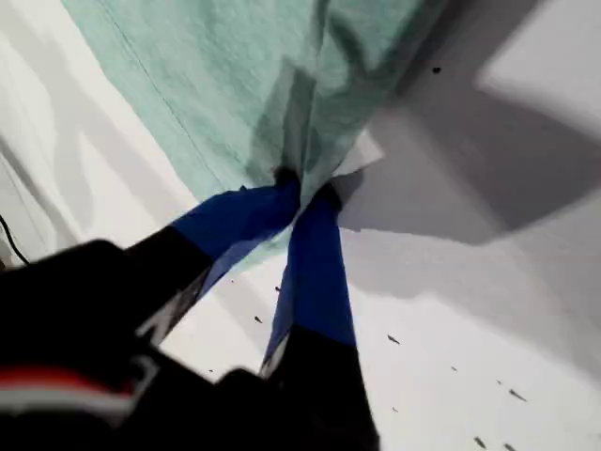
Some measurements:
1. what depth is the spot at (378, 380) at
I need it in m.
around 0.183 metres
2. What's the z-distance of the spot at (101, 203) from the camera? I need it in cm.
around 28.4 centimetres
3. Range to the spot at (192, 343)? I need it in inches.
around 11.7 inches
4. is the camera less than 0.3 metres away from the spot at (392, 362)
yes
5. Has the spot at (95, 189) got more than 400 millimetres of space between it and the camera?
no
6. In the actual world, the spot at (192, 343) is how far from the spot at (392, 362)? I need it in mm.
around 165 millimetres
